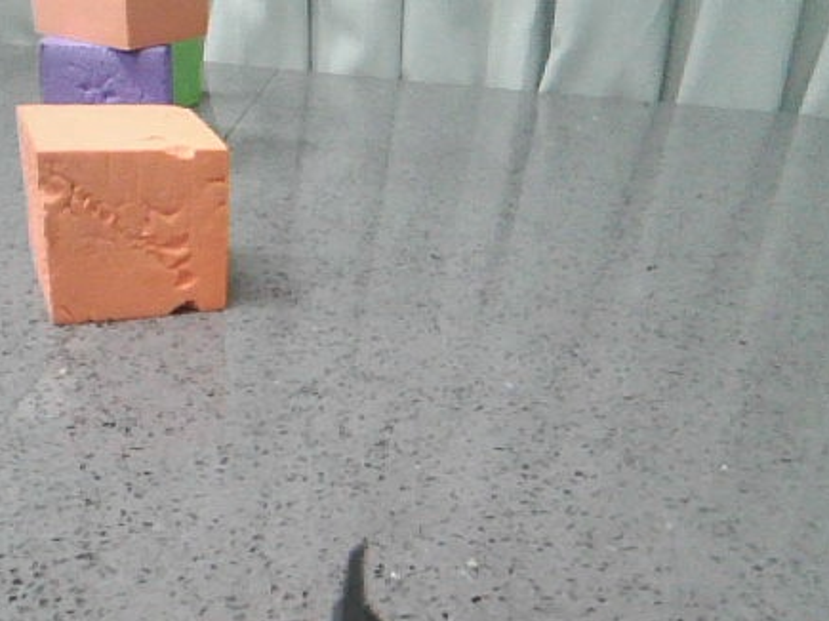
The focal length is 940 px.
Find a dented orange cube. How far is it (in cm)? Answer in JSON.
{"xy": [124, 180], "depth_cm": 30.8}
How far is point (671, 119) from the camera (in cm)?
65.6
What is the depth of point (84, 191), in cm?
30.5
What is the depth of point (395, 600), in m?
0.218
